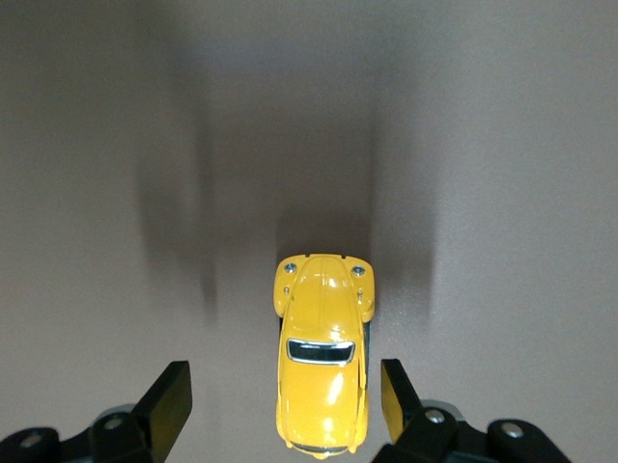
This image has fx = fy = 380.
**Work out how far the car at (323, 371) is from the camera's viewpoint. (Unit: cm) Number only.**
15.3

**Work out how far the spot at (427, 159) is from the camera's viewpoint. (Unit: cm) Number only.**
17.2

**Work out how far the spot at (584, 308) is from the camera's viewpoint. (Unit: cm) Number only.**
17.8

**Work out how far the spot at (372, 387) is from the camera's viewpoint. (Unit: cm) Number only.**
19.7

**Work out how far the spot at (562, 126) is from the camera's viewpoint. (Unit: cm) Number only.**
16.4

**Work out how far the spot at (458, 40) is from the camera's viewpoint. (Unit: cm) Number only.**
16.1

